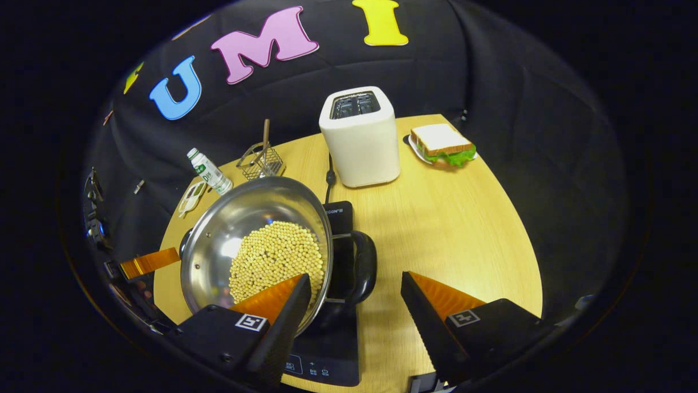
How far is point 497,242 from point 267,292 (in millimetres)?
329

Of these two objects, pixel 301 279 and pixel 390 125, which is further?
pixel 390 125

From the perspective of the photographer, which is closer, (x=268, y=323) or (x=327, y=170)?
(x=268, y=323)

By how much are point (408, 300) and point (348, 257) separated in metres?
0.137

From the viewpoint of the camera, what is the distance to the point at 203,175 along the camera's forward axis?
17.30 inches

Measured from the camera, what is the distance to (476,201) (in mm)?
287

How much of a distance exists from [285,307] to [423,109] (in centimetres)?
89.0

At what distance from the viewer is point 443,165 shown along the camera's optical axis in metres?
0.345

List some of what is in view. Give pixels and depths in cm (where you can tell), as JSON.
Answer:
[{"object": "cooktop", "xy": [324, 364]}, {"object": "white toaster", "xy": [360, 137], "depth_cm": 28.4}, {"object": "plate", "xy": [417, 150], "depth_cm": 40.0}]

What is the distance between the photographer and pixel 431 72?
0.549 metres

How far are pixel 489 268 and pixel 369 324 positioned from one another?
0.207 meters

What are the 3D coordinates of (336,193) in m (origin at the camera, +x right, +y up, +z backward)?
(-0.028, 0.007, -0.396)

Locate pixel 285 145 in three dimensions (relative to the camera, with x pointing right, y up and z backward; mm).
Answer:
(-228, 207, -613)

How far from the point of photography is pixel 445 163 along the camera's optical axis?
1.111 ft

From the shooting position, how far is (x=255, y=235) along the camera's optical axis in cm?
28.9

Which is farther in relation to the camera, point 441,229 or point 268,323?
point 441,229

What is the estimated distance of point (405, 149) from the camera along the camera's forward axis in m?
0.435

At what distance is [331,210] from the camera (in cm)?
30.4
